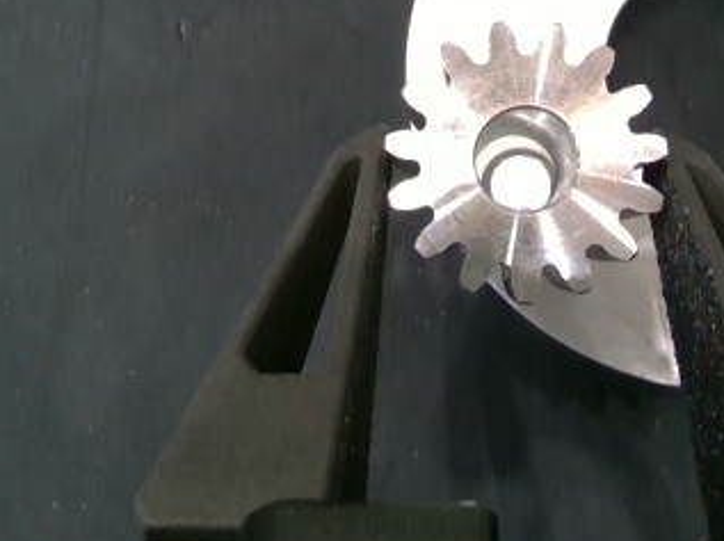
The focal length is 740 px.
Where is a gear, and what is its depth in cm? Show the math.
Position in the image: (528, 151)
Edge pixels: (400, 158), (635, 168)
Apparent size = √((635 - 400)² + (168 - 158)²) = 235 px
True size ≈ 3.4 cm
Depth = focal length × true size / apparent size = 740 × 3.4 / 235 = 10.7 cm
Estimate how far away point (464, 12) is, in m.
0.170
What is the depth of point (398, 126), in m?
0.173
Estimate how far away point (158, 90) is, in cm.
17.5
